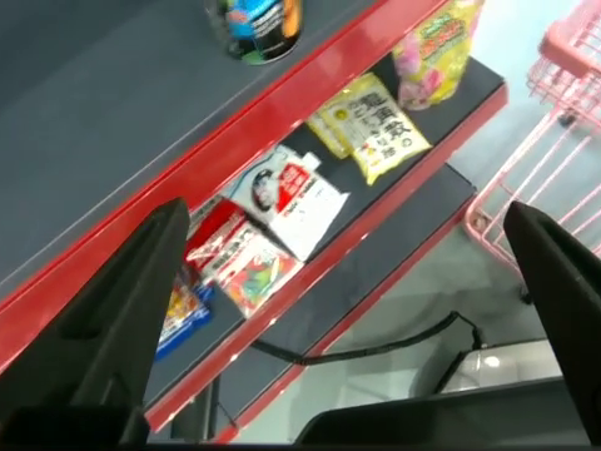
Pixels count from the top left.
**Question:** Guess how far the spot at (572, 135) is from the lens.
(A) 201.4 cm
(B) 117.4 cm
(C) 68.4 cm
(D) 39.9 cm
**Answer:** (B)

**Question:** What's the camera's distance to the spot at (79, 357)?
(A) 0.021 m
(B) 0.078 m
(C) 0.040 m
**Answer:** (B)

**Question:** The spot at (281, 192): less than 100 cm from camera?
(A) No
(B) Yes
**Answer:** (B)

